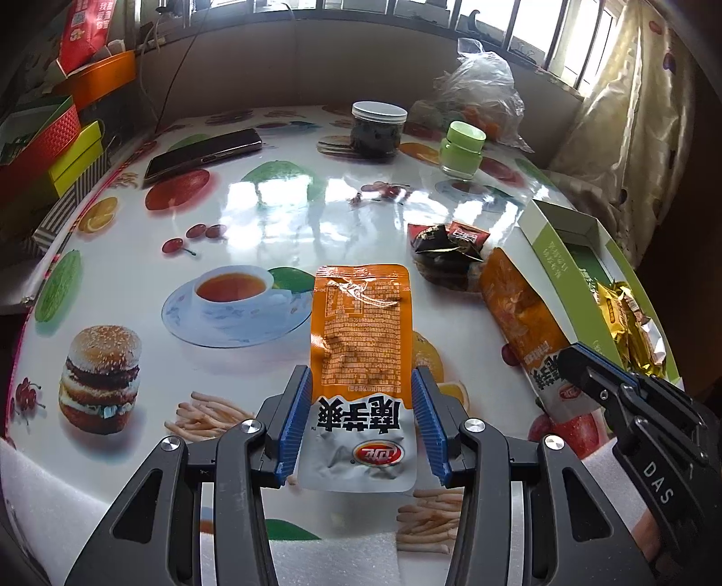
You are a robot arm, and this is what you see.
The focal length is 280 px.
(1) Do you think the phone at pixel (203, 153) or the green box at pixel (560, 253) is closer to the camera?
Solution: green box
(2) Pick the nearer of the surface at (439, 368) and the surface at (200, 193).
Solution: surface at (439, 368)
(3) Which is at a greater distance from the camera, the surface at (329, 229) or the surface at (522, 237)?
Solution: surface at (522, 237)
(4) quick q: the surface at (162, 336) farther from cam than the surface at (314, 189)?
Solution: no
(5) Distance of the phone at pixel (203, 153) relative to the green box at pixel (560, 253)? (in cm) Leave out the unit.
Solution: 41.7
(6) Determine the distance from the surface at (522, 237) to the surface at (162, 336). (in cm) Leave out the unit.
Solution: 34.2
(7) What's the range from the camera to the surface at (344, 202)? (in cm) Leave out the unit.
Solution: 24.8
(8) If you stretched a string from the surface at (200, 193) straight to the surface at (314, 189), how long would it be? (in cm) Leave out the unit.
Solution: 12.4
